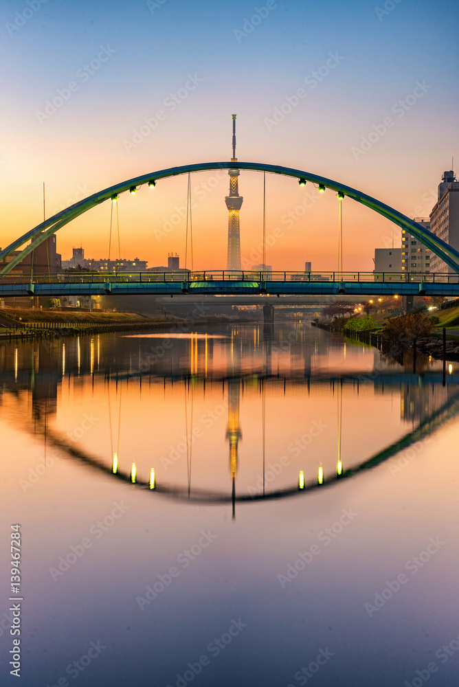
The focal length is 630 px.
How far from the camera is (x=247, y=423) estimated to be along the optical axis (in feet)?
105

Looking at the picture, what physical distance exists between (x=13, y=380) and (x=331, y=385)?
964 inches

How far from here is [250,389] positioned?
46.2 metres

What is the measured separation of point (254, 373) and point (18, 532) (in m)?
43.7

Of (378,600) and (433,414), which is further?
(433,414)

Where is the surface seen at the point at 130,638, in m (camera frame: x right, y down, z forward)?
(-1.66, 4.93, 10.50)

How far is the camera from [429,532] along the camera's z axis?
15711 mm

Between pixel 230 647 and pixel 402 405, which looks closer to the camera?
pixel 230 647

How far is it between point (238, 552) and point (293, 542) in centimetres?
154

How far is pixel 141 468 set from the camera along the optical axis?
2250cm

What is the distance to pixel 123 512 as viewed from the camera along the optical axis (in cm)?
1736

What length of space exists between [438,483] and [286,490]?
514cm

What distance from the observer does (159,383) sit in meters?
50.0

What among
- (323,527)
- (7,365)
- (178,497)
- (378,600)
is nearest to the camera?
(378,600)

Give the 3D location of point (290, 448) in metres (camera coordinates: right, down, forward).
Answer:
(2.54, 4.41, 26.23)

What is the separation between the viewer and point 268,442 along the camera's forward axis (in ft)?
90.5

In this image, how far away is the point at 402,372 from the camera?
2248 inches

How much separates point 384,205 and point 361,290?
8.53 m

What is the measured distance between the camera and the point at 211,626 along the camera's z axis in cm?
1086

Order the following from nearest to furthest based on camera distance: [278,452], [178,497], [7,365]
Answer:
[178,497] < [278,452] < [7,365]

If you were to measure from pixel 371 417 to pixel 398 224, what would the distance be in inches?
1266

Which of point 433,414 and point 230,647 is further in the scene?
point 433,414

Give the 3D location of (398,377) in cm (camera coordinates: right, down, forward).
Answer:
(1423, 286, 5278)
